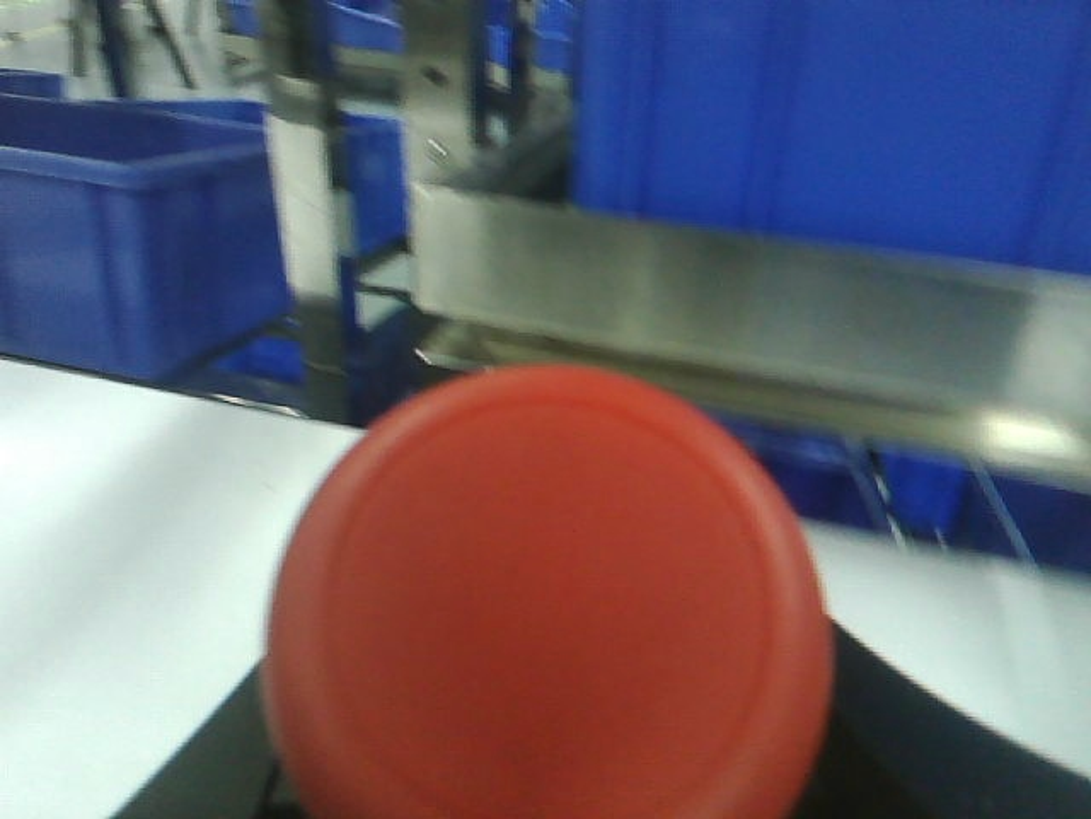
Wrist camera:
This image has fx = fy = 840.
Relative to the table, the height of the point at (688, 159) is 8 in.
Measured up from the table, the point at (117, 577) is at 0 in.
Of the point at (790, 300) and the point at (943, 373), the point at (943, 373) is lower.
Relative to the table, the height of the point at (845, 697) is 11 in.
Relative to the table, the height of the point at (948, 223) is 8 in.
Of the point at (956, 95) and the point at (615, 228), the point at (615, 228) is lower.
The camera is 14 in above the table.
